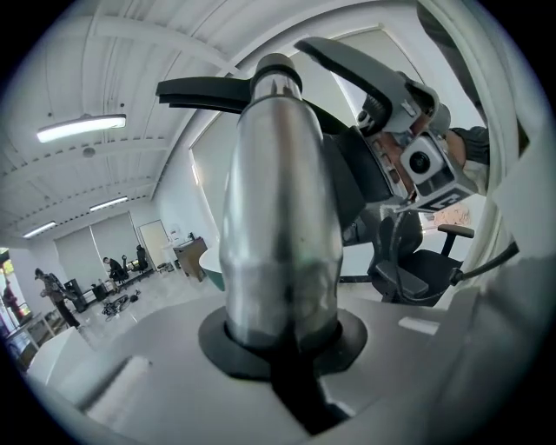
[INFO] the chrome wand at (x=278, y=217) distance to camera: 0.06 meters.
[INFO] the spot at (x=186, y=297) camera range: 1.78 meters.
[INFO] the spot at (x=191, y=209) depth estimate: 2.54 meters.
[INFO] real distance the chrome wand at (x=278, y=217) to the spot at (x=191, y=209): 3.11 meters.
